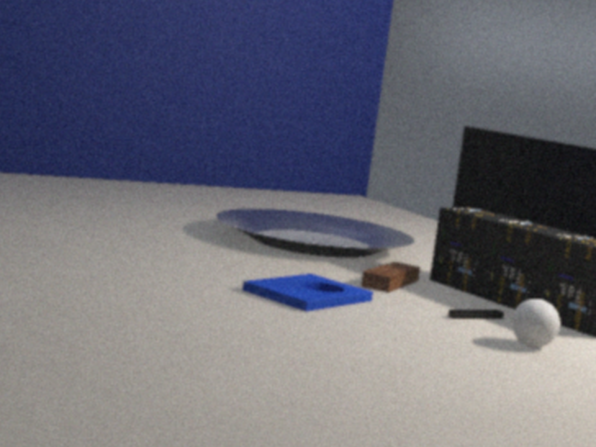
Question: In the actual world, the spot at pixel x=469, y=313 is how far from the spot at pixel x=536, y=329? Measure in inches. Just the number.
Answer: 4.2

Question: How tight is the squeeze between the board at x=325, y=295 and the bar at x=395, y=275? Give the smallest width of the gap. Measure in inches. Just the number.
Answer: 1.6

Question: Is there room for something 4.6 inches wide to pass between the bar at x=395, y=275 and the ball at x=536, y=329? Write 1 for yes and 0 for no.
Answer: 1

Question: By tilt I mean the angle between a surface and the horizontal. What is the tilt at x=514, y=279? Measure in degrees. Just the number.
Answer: 90

